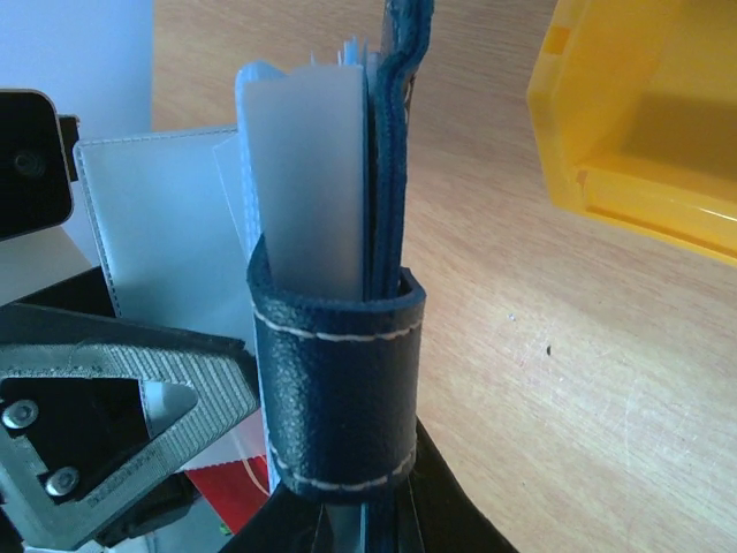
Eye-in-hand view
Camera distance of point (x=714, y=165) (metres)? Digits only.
0.170

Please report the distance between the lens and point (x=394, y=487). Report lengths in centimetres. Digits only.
6.4

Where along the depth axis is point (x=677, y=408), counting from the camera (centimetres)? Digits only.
19.5

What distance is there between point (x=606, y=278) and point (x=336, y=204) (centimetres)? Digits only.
18.3

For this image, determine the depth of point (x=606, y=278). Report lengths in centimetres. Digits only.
20.6

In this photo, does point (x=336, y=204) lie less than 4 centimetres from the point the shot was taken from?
nope

